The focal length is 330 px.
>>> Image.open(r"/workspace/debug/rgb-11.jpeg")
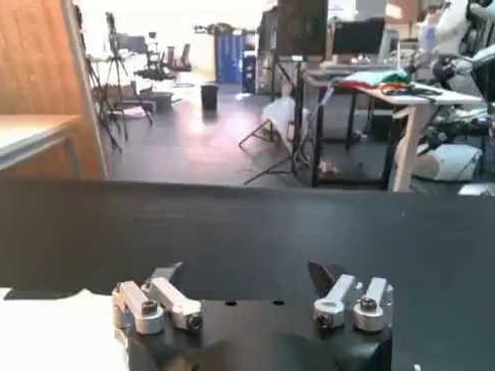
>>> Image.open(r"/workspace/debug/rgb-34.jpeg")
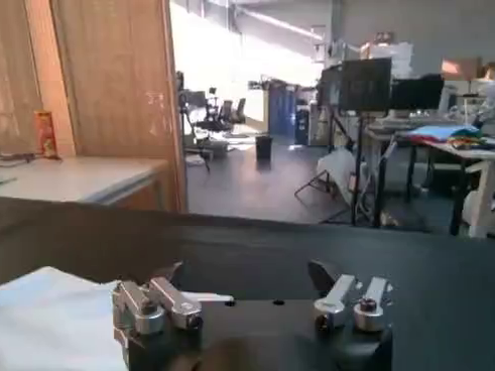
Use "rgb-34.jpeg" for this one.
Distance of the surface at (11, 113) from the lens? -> 1.81 m.
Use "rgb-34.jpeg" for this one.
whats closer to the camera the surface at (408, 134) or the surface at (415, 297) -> The surface at (415, 297).
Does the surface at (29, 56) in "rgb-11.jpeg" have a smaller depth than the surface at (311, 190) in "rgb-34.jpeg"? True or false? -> True.
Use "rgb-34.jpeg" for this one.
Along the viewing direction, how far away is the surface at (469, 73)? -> 7.36 m.
